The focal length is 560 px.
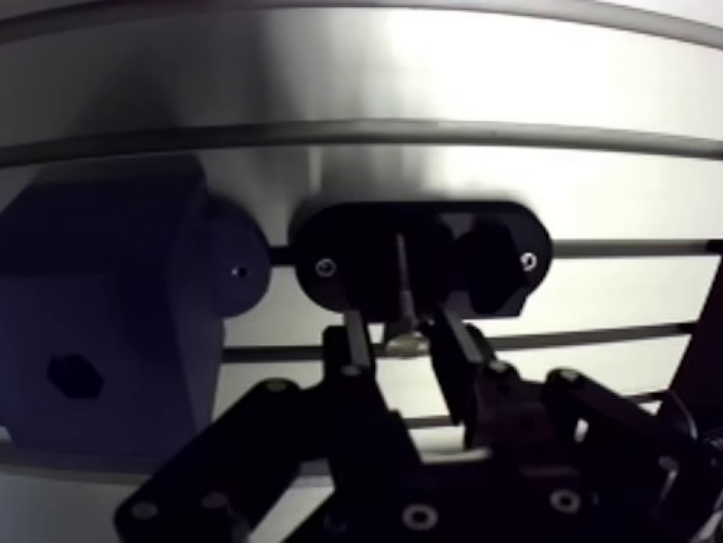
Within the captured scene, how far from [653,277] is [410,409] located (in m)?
0.14

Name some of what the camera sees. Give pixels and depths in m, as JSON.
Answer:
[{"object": "round boss", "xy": [230, 270], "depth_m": 0.208}, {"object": "dark blue block", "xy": [106, 311], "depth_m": 0.140}, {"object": "black oval holder", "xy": [491, 263], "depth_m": 0.196}]

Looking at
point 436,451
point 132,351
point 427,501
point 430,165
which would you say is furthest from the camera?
point 436,451

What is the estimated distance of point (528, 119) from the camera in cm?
19.7

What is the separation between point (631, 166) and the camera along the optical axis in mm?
212

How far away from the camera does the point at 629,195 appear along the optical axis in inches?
8.63

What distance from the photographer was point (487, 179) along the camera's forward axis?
20.9 cm

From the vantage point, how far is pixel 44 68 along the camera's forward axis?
166mm

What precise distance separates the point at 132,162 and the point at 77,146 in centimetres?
2.5

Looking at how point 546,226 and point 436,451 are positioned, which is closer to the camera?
point 546,226

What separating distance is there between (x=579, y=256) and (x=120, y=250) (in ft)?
0.62

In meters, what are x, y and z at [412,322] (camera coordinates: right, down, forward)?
(0.016, 0.017, 0.179)

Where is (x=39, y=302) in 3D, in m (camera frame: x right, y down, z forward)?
(-0.090, 0.009, 0.137)

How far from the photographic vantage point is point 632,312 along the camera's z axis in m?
0.25

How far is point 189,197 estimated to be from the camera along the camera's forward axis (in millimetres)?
175

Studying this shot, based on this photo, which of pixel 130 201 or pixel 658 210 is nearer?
pixel 130 201

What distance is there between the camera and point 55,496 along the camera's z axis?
0.890ft

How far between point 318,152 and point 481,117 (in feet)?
0.20
